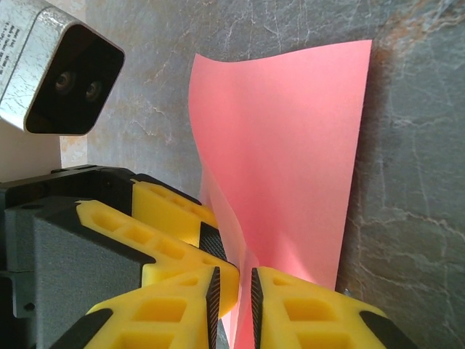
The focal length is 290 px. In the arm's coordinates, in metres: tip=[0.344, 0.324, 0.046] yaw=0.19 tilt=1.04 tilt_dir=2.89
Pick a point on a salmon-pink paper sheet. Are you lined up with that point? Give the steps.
Salmon-pink paper sheet: at (275, 120)
Where the gripper would land, going straight down: (288, 263)
Gap right in the image ≈ -0.009 m
Gap up in the image ≈ 0.054 m
Image right, in the arm's axes = (cos(yaw), sin(yaw)) = (cos(0.19), sin(0.19)) = (0.982, 0.189)
Image up, in the arm's axes = (-sin(yaw), cos(yaw)) = (-0.189, 0.982)
Move = gap right × image right + gap up × image up = -0.009 × (0.982, 0.189) + 0.054 × (-0.189, 0.982) = (-0.019, 0.051) m
New position = tip + move = (0.344, 0.324) + (-0.019, 0.051) = (0.325, 0.375) m
Distance to move = √((-0.019)² + 0.051²) = 0.054 m
Lined up (within 0.02 m)? 0.054 ≥ 0.02, so no
